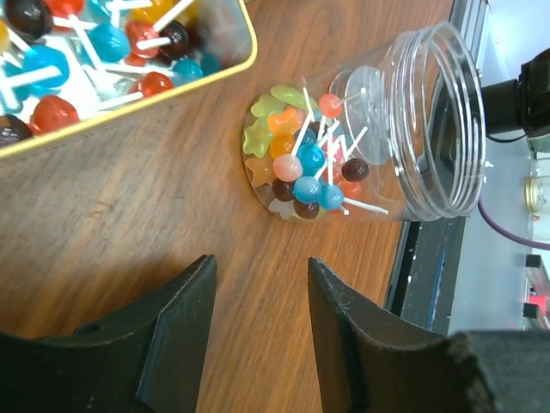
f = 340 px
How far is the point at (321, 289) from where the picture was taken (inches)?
It's 4.1 inches away.
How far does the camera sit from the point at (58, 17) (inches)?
The depth is 4.5 inches.
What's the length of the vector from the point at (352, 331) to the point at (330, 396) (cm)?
3.1 centimetres
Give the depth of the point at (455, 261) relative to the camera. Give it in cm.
Around 40.9 centimetres.
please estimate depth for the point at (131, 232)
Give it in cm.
The point at (131, 232) sits about 14.1 centimetres away.
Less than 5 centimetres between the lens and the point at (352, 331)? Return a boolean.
False
